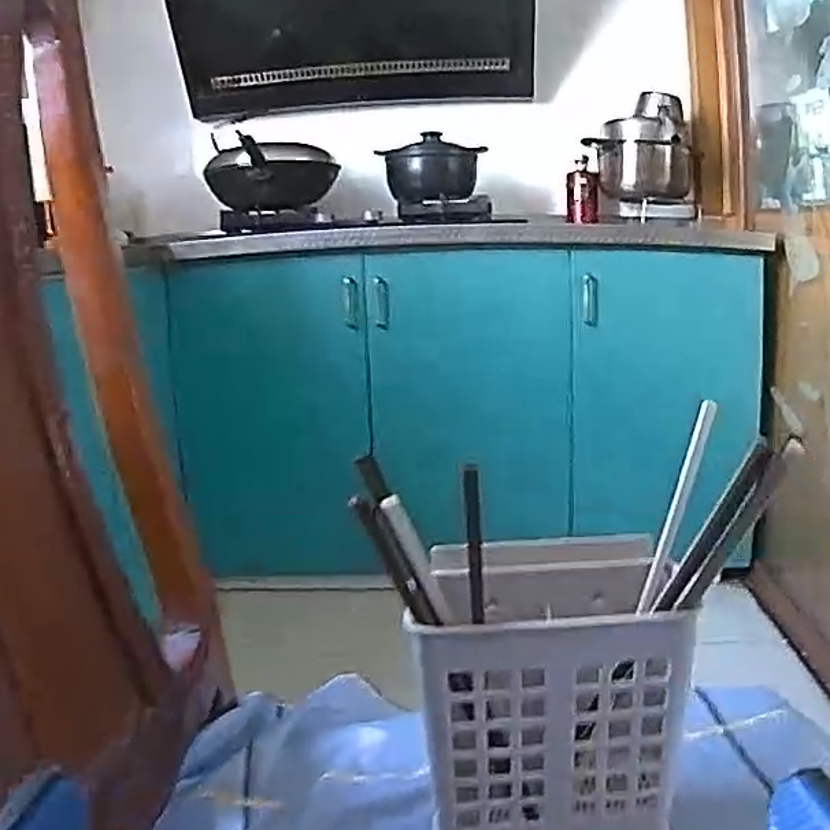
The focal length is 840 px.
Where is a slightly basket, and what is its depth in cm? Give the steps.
Position in the image: (547, 721)
Edges: (423, 716), (687, 688)
Span in the image = sqrt((687 - 423)^2 + (716 - 688)^2) = 265 px
True span ≈ 13.1 cm
Distance = focal length * true span / span in the image = 840 * 13.1 / 265 = 41.5 cm
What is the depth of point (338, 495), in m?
1.789
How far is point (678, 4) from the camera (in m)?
1.849
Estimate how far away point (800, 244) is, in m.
1.461
